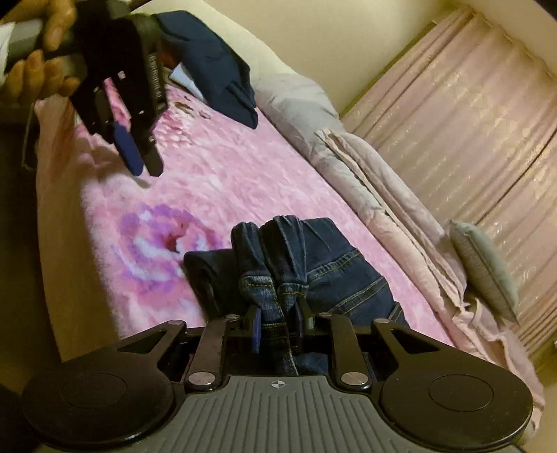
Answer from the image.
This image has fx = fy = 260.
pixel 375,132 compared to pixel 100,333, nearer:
Pixel 100,333.
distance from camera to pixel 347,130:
1.965 m.
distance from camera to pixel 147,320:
0.141 m.
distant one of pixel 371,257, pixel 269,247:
Pixel 371,257.
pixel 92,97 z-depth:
0.137 m.
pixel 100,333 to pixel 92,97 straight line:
0.168 m.
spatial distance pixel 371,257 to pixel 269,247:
0.478 m.
